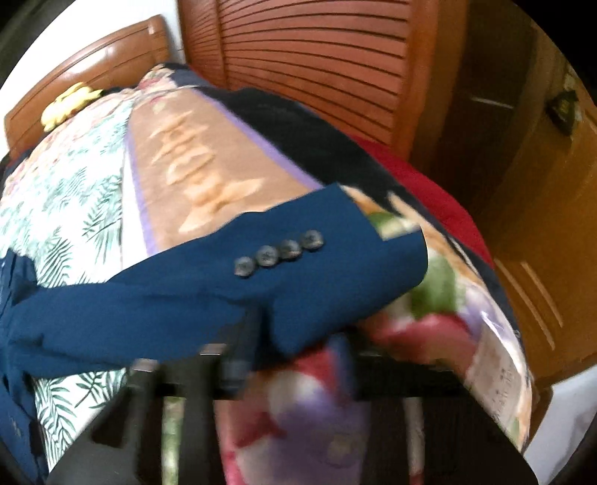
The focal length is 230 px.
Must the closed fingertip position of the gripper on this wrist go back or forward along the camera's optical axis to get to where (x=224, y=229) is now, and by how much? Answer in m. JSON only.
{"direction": "forward", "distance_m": 0.028}

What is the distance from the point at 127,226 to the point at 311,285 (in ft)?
0.703

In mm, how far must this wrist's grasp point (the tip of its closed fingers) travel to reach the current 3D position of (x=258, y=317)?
26

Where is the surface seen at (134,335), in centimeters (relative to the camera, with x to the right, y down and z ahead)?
(-9.9, 5.5, 11.1)

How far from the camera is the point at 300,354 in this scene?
0.111 metres

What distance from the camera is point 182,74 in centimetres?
76.5

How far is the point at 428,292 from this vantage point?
12.5 centimetres

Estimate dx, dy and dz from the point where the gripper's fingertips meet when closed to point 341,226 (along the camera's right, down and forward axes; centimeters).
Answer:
(3.1, -5.0, 1.8)

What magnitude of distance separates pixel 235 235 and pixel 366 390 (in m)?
0.123

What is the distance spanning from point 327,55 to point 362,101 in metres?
0.096

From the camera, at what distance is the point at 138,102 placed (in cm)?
37.9

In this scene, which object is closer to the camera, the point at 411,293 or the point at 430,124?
the point at 411,293

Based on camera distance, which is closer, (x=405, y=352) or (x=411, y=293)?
(x=405, y=352)

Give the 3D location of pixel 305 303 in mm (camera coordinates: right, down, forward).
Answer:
(6, 28, 114)

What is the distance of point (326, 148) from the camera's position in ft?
0.723

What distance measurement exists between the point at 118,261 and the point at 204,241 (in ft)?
0.395

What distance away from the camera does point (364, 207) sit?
0.565 ft

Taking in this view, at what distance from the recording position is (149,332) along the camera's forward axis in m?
0.113

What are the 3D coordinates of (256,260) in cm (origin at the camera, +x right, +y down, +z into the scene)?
(-2.2, 0.8, 13.8)

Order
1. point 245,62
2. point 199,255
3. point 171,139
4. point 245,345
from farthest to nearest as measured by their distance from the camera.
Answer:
point 245,62 > point 171,139 > point 199,255 > point 245,345

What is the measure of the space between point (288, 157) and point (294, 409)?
207 millimetres

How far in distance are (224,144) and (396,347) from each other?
25.2 centimetres

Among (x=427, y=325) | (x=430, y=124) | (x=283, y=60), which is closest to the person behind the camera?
(x=427, y=325)

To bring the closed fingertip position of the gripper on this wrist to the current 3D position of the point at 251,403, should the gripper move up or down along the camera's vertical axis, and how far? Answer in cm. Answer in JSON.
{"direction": "down", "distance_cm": 4.4}

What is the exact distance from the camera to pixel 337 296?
0.109 m

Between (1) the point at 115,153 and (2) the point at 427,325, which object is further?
(1) the point at 115,153

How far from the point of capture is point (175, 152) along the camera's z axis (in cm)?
24.1
